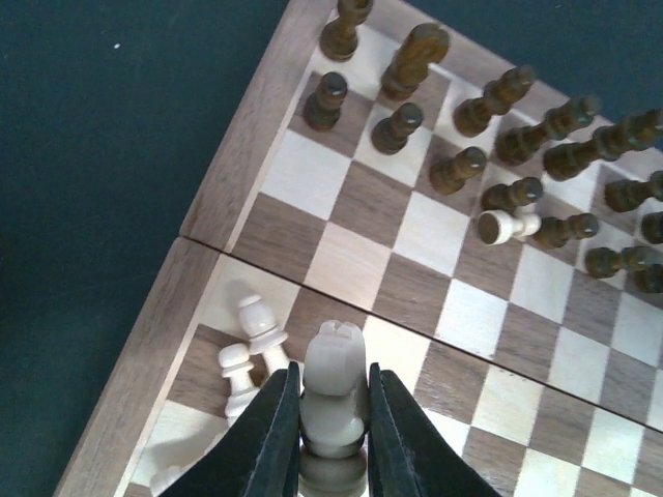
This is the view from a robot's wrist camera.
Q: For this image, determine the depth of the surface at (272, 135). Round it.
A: 17 centimetres
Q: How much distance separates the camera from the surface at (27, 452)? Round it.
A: 16 centimetres
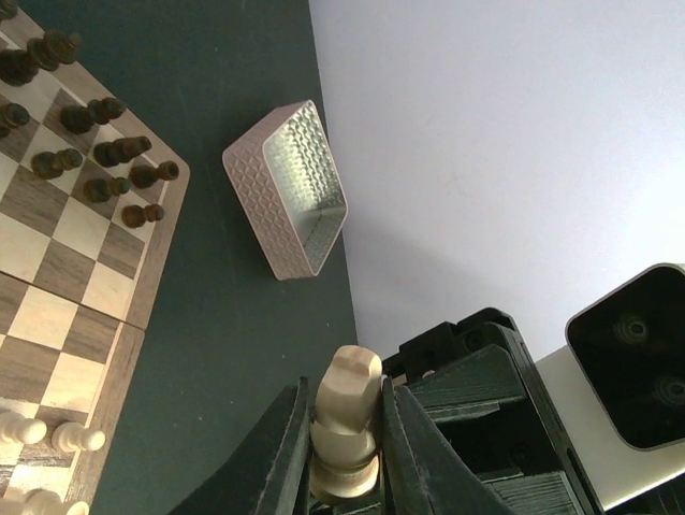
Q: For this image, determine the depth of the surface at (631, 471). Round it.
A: 13 centimetres
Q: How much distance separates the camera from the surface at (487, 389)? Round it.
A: 13 centimetres
